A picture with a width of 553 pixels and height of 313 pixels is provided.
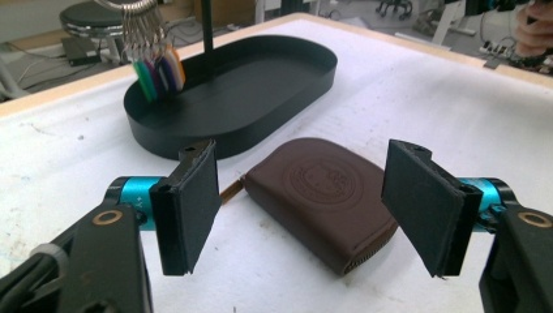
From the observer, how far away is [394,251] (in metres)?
0.202

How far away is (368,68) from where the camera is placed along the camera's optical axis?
445 mm

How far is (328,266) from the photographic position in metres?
0.189

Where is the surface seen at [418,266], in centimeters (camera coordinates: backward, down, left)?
(-19.4, 7.6, -9.7)

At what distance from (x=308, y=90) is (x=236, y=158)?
0.406ft

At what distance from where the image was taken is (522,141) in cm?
32.0

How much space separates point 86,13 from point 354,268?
46.26 inches

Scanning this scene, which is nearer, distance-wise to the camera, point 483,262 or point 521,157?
point 483,262

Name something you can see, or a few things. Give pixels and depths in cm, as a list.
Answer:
- pouch (320, 189): 20.3 cm

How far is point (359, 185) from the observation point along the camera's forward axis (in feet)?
0.683

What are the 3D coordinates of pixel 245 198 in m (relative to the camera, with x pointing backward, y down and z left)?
(-0.229, 0.034, 0.025)

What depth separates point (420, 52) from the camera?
0.517 metres

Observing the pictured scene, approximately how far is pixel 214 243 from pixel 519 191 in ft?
0.900

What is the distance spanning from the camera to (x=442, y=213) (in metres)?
0.074

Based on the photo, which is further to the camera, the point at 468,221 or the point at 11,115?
the point at 11,115

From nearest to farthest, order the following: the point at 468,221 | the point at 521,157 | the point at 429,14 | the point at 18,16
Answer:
the point at 468,221
the point at 521,157
the point at 18,16
the point at 429,14

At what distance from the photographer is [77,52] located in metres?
1.808

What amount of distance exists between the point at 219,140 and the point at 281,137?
71mm
